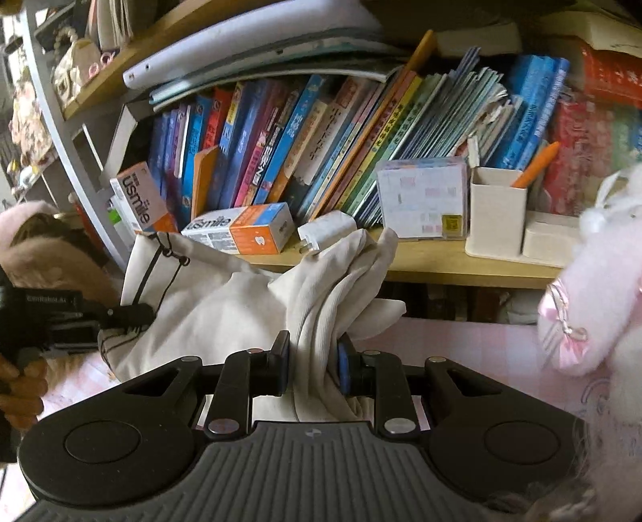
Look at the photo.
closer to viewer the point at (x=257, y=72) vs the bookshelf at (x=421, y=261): the point at (x=257, y=72)
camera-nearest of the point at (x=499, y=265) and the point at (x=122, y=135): the point at (x=499, y=265)
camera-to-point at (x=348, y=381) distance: 3.6 inches
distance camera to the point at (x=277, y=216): 13.1 inches
